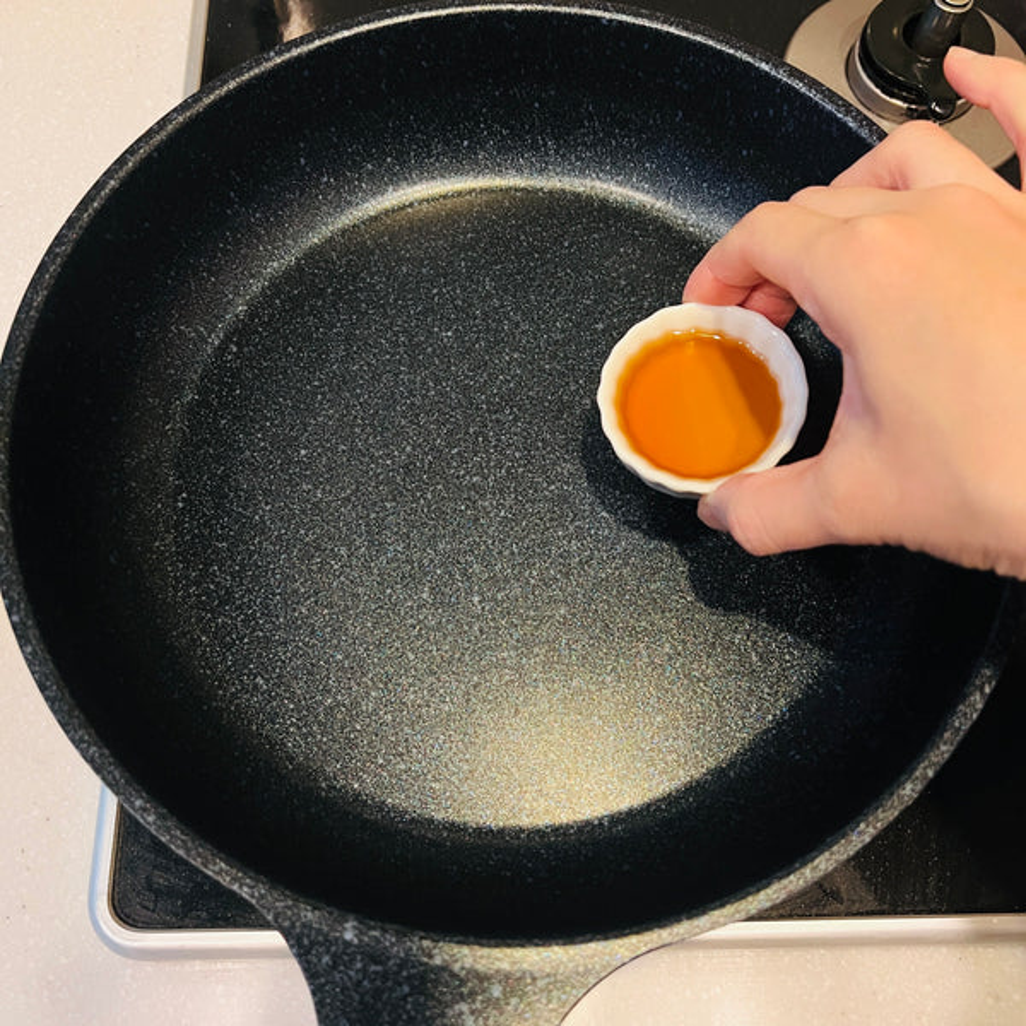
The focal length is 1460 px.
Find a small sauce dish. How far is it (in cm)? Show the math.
Location: (701, 397)
Endpoints: (602, 423), (804, 370)
Apparent span = √((804 − 602)² + (423 − 370)²) = 209 px
Physical span ≈ 6.3 cm
Depth = focal length × physical span / apparent span = 1460 × 6.3 / 209 = 44.0 cm
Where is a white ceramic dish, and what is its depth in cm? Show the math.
Location: (715, 324)
Endpoints: (602, 423), (799, 356)
Apparent span = √((799 − 602)² + (423 − 356)²) = 208 px
Physical span ≈ 6.2 cm
Depth = focal length × physical span / apparent span = 1460 × 6.2 / 208 = 43.5 cm
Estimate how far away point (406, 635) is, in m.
0.438
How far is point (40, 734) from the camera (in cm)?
44.2
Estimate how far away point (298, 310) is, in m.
0.479
